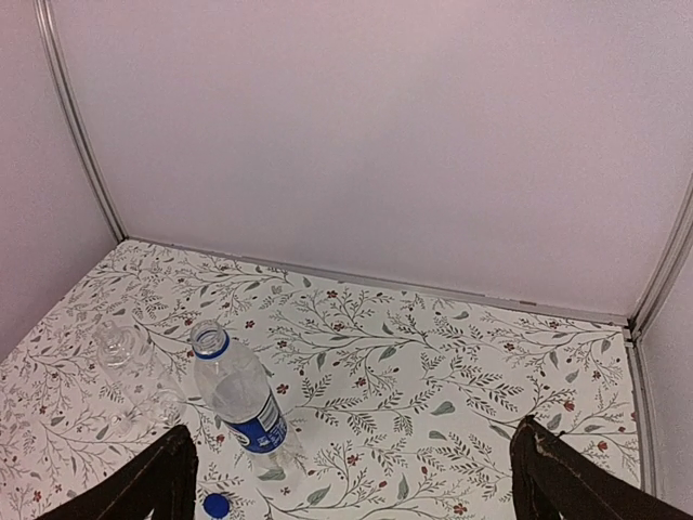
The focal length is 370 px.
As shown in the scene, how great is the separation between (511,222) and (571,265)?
0.415 ft

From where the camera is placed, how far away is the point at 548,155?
0.423 m

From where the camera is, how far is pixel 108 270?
0.744m

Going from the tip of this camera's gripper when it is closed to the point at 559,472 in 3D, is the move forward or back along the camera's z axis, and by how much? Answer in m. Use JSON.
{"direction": "back", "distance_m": 0.028}

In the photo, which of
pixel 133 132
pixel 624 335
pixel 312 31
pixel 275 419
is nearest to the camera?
pixel 275 419

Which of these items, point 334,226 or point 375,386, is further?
point 334,226

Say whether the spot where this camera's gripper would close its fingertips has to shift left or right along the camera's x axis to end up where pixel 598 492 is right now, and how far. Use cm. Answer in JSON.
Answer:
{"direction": "right", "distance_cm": 4.9}

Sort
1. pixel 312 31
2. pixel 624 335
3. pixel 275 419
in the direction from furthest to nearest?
pixel 624 335 > pixel 312 31 > pixel 275 419

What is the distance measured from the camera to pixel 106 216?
2.709ft

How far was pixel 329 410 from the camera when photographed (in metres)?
0.448

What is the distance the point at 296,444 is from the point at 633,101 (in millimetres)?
588

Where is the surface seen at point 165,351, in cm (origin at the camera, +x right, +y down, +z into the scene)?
(-30.0, 15.3, 54.3)

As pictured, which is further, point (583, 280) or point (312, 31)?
point (583, 280)

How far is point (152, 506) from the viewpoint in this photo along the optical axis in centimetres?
6.6

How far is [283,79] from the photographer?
48.6 cm

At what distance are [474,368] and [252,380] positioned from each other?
316 millimetres

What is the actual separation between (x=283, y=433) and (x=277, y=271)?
14.77 inches

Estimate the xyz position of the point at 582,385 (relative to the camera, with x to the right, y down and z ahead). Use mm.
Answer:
(325, 176, 422)

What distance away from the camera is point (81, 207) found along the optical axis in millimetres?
753

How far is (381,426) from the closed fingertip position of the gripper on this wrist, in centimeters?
36.6

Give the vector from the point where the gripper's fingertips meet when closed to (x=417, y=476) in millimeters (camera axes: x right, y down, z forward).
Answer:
(78, 196, 273)

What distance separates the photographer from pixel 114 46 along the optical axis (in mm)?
528

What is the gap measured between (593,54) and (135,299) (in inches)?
33.50

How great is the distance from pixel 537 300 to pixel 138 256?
84.3 cm

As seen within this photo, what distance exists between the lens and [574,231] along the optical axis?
1.541 ft

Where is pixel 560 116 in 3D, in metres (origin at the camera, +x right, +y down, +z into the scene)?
(0.265, -0.177, 0.386)

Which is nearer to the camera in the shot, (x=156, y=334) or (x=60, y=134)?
(x=156, y=334)
